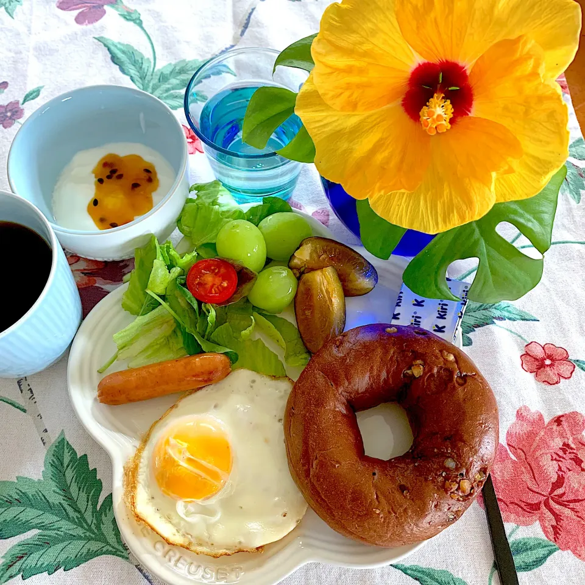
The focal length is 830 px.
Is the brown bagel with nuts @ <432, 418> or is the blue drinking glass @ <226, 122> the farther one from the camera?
the blue drinking glass
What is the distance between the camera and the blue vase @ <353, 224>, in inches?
17 in
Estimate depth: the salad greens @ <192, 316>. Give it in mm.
431 mm
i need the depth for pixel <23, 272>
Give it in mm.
404 mm
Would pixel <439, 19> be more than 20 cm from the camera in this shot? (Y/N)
Y
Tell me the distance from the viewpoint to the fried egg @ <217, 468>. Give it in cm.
41 cm
